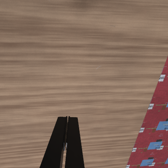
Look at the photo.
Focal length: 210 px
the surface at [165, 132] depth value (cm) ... 141
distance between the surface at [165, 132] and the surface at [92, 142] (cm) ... 127
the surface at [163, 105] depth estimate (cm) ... 124
